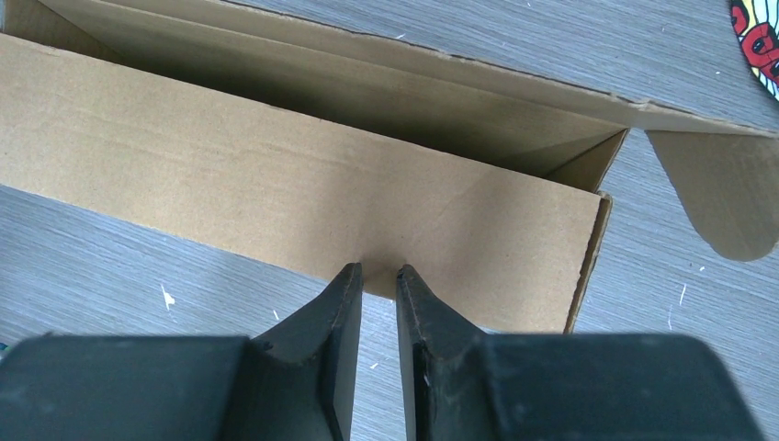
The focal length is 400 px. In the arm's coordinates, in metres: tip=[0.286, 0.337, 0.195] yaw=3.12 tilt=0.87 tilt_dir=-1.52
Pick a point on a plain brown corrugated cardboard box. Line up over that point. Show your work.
Plain brown corrugated cardboard box: pixel (307, 186)
Where the gripper would land: (376, 273)
Offset right in the image ≈ -0.026 m
Offset up in the image ≈ 0.032 m
Image right, in the arm's axes = (cos(yaw), sin(yaw)) = (cos(3.12), sin(3.12)) = (-1.000, 0.022)
Image up, in the arm's axes = (-sin(yaw), cos(yaw)) = (-0.022, -1.000)
Move = offset right × image right + offset up × image up = -0.026 × (-1.000, 0.022) + 0.032 × (-0.022, -1.000) = (0.025, -0.033) m
New position = tip + move = (0.286, 0.337) + (0.025, -0.033) = (0.311, 0.304) m
Length of the move = √(0.025² + (-0.033)²) = 0.041 m
Lined up before moving (within 0.02 m)? 0.041 ≥ 0.02, so no
